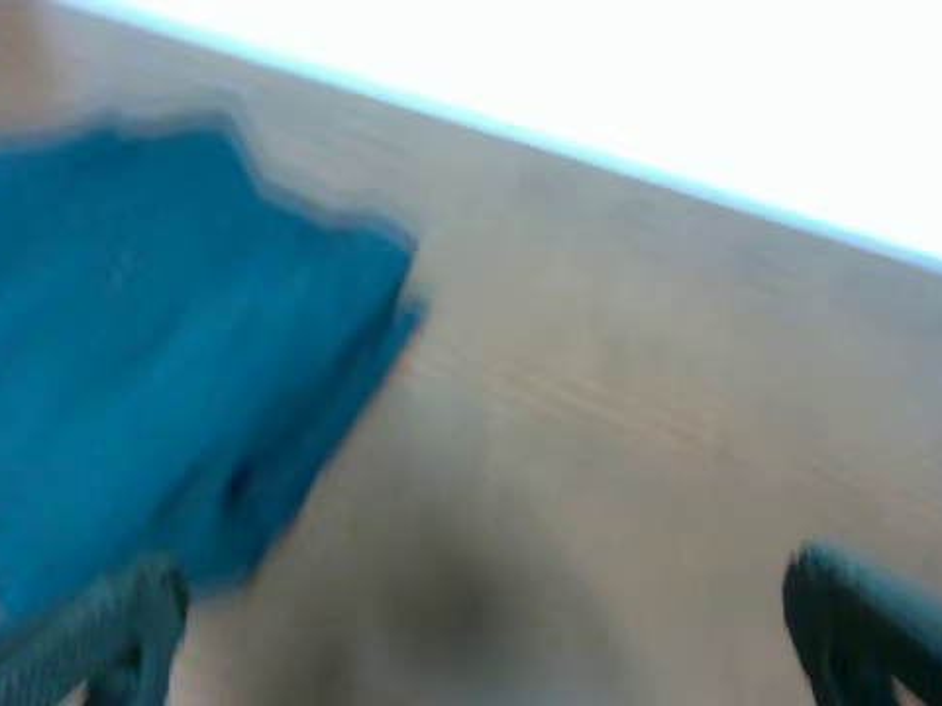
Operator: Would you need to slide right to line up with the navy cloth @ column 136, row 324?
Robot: no
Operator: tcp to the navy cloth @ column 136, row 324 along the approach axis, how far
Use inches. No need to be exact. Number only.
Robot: 9
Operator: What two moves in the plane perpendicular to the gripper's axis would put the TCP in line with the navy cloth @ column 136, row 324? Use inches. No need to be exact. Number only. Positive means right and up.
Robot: -7, -2
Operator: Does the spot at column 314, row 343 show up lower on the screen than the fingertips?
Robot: no
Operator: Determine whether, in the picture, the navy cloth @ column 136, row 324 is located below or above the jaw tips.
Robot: above
